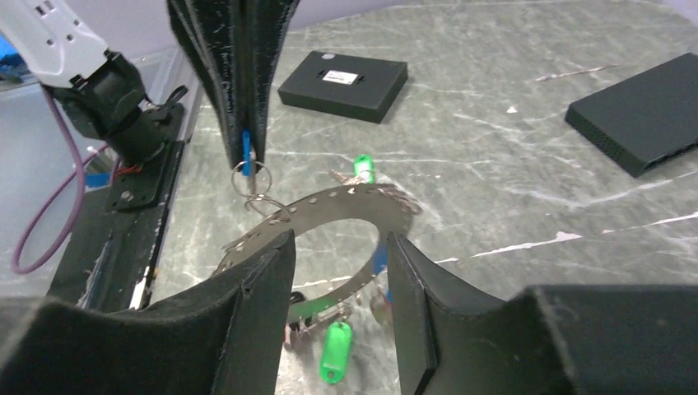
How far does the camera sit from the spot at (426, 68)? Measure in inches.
20.3 in

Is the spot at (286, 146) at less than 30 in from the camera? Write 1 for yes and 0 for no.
1

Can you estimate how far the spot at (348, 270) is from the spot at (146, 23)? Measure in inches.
24.2 in

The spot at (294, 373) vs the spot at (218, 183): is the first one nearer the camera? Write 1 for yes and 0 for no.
1

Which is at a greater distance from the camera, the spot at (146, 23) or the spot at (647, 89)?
The spot at (146, 23)

